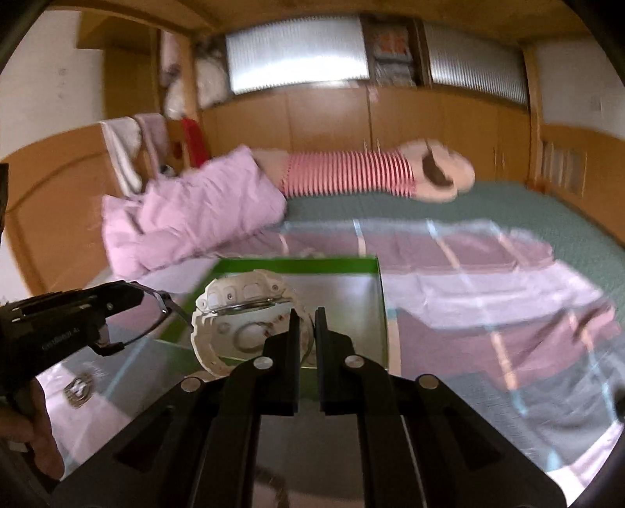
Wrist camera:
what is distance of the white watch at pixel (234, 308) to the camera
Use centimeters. 10.7
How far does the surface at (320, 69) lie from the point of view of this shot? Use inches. 36.8
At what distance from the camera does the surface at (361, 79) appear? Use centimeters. 94.3
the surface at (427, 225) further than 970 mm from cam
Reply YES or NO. NO.
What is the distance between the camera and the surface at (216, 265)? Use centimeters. 40.2
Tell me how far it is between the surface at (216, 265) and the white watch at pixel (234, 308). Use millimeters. 321
